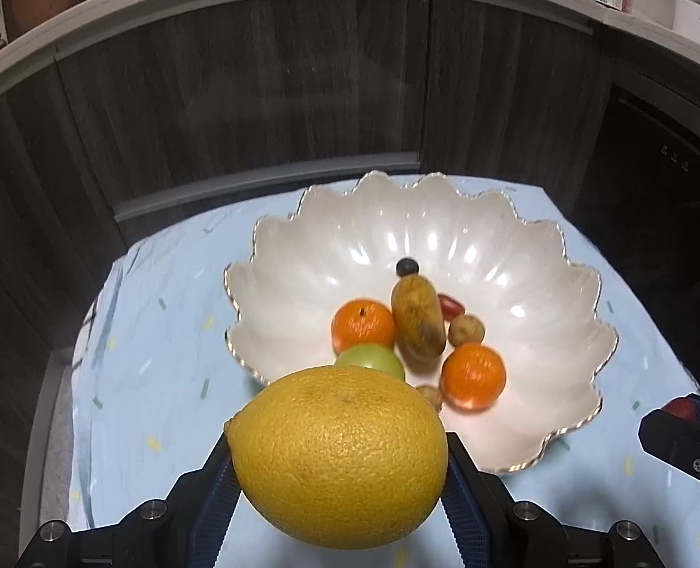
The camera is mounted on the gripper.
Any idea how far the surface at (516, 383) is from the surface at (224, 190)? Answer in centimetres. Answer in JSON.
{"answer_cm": 55.7}
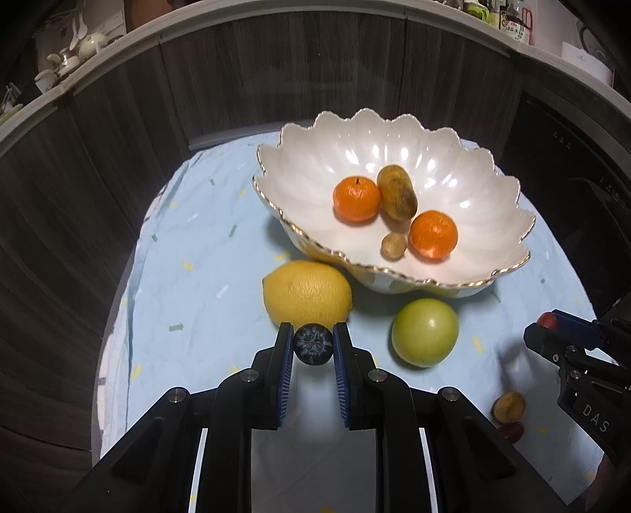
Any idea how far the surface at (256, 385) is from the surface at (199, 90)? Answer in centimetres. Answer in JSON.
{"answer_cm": 65.6}
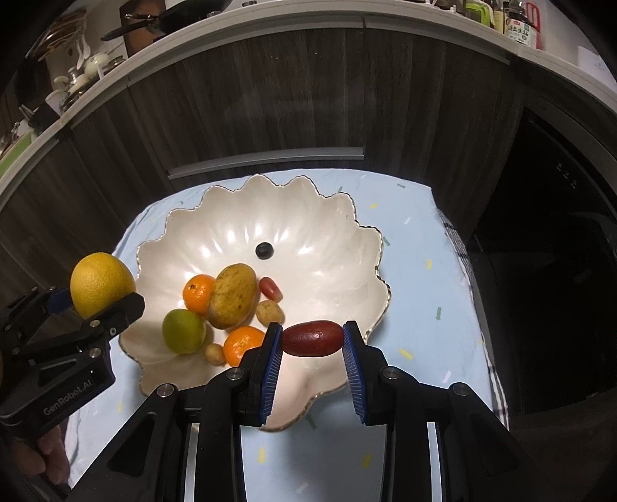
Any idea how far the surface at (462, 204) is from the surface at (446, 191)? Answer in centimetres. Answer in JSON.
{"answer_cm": 8.8}
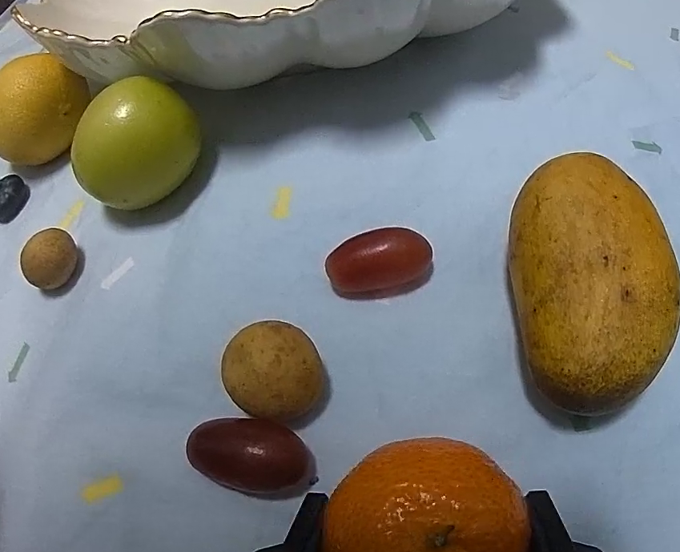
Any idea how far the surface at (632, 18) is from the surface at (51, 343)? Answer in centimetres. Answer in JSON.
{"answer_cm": 31.4}
